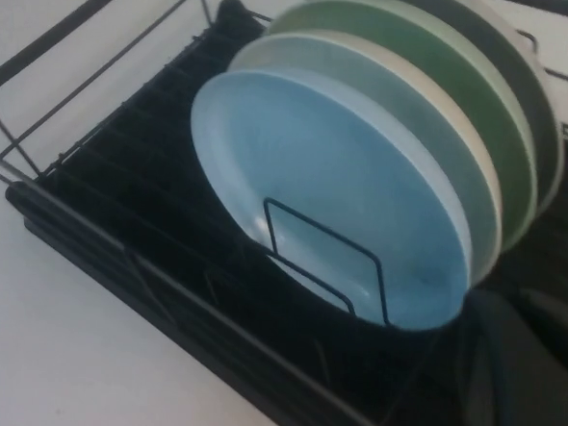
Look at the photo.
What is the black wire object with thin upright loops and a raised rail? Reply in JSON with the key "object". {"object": "dish rack"}
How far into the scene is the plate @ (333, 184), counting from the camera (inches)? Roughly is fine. 13
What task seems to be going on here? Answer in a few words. Loading or unloading dishes
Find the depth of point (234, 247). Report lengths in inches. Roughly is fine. 17
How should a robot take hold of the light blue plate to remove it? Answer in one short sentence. Grip it gently by its exposed upper rim and lift it straight up out of the slot.
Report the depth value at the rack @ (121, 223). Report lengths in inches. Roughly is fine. 18
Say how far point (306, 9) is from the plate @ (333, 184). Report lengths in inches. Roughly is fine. 4
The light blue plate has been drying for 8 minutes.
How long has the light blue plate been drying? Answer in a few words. 8 minutes
